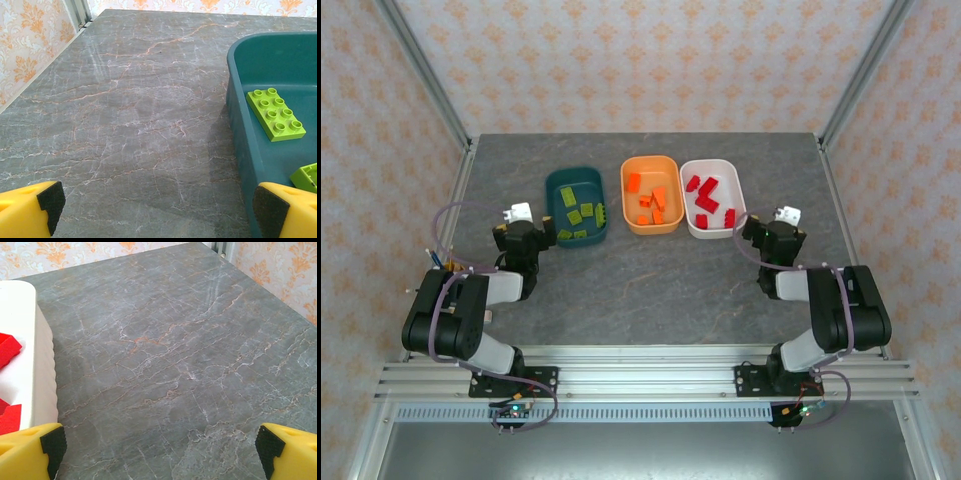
Q1. How far should the end effector advance along its axis to be level with the white tub seen at (42, 371) in cm?
A1. 6.8

Q2. What's the left-right separation from the fingertips to the white tub seen at (42, 371) in cm? Count right as positive.
A2. -9.6

